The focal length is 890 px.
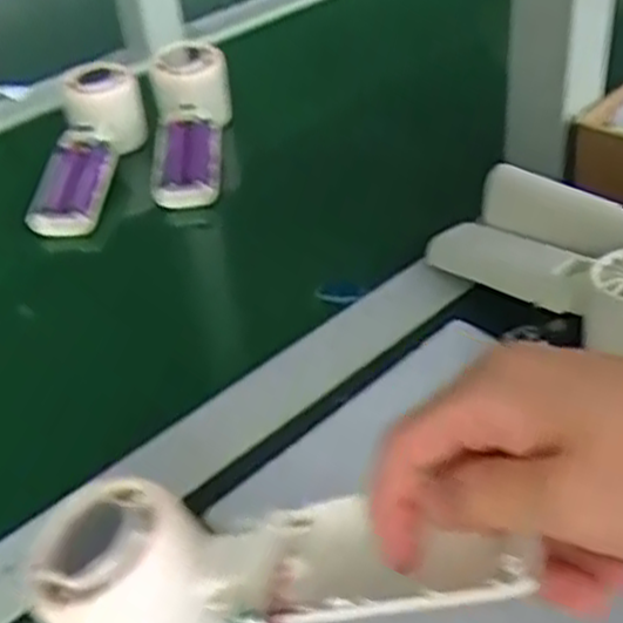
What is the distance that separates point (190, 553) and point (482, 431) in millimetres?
106

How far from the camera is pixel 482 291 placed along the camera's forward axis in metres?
0.487

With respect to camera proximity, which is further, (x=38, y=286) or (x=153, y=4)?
(x=153, y=4)

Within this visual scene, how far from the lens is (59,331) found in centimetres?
63.0

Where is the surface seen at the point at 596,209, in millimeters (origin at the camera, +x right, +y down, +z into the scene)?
(154, -55, 480)

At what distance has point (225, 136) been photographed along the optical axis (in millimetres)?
698

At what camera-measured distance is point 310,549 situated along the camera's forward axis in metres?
0.290

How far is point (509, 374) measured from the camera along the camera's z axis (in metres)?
0.253

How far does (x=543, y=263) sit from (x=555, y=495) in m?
0.242

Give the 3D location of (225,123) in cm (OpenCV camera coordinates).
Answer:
(-6.6, -14.5, 69.4)

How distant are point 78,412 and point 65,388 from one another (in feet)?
0.064

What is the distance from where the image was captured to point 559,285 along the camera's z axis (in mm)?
457

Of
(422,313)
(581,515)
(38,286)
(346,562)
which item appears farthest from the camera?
(38,286)

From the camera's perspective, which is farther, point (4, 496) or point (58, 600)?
point (4, 496)

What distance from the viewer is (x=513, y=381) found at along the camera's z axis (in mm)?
252

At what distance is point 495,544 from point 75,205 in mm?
425

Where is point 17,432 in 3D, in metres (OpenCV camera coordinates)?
(-0.213, 0.088, 0.647)

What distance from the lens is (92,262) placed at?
2.026 ft

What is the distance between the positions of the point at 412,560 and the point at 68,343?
1.359 ft

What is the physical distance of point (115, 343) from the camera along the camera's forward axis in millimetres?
634

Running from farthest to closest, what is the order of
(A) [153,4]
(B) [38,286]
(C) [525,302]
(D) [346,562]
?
(A) [153,4]
(B) [38,286]
(C) [525,302]
(D) [346,562]

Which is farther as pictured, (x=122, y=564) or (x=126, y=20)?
(x=126, y=20)

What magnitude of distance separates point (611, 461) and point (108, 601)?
0.538 feet
